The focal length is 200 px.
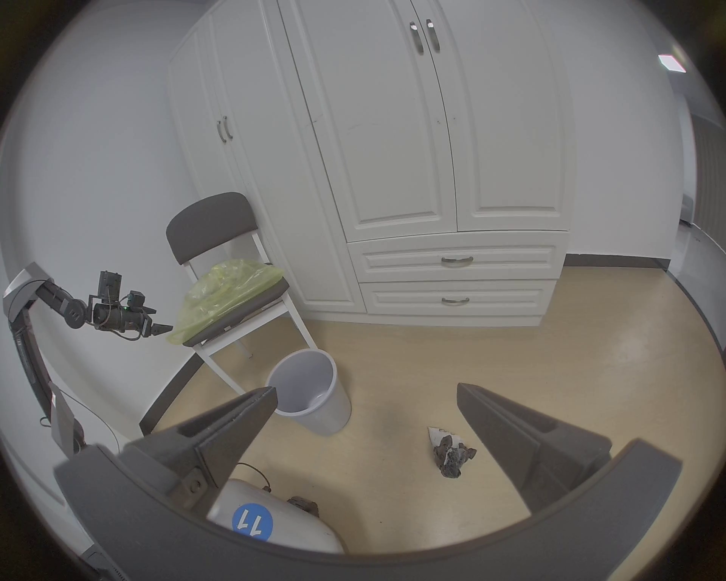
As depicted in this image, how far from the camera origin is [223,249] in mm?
994

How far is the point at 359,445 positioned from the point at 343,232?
0.739 m

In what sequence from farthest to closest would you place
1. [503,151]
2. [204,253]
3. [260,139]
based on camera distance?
[204,253], [260,139], [503,151]

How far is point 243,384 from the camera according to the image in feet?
2.688

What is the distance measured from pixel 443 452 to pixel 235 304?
0.670 meters

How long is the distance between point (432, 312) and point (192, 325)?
874 mm

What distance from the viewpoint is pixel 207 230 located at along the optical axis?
2.163 ft

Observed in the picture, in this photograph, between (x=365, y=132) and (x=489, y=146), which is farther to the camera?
(x=365, y=132)

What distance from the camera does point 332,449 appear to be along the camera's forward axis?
1.736 feet

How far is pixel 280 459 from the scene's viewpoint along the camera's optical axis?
0.513m

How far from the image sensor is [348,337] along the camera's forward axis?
95.1cm

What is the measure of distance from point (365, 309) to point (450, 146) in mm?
730

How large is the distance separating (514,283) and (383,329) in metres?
0.597

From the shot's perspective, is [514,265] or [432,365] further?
[432,365]

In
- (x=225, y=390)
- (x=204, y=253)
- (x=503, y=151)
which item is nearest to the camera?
(x=503, y=151)

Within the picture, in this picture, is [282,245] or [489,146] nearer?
[489,146]

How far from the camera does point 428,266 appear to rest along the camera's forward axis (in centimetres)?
68.8

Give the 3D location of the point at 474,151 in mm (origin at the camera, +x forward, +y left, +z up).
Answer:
(429, -311, 390)

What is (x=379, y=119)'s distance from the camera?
1.480ft

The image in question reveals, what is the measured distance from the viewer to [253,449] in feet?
1.793

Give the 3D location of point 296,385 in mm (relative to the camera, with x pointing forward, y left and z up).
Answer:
(628, 233, -327)

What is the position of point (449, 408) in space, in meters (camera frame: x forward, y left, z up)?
(0.557, -0.284, -0.384)

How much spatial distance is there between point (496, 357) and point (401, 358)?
14.98 inches
